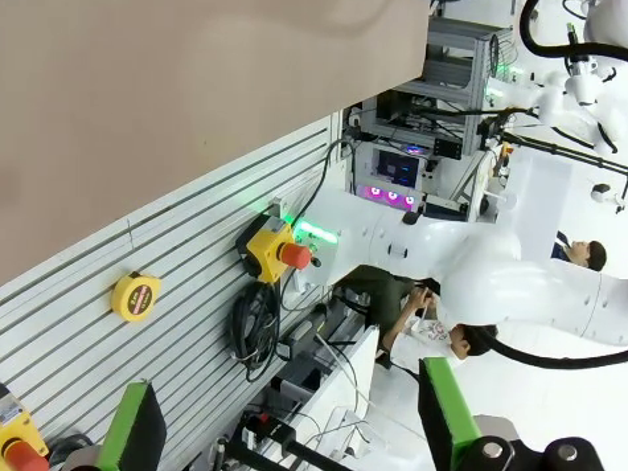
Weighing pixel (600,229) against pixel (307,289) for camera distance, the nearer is pixel (307,289).
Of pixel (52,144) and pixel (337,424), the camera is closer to pixel (52,144).
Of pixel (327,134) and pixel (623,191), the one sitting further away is pixel (623,191).
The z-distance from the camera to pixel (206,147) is 16.2 inches.
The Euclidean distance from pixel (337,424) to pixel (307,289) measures 16.4 inches.
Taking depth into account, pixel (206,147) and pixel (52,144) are 6.2 inches apart.
